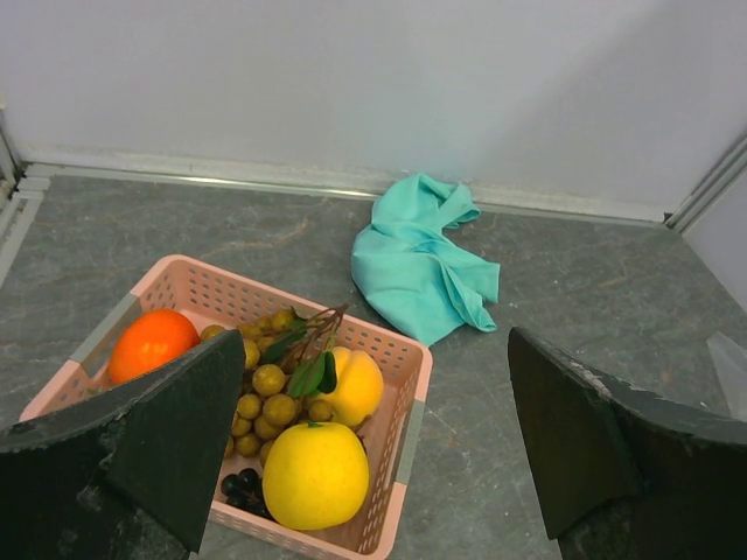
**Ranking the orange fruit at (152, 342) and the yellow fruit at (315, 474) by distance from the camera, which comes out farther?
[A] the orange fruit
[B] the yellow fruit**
A

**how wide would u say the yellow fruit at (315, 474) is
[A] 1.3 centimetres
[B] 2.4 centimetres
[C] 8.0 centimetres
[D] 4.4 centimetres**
C

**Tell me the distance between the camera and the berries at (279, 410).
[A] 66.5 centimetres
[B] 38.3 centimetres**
B

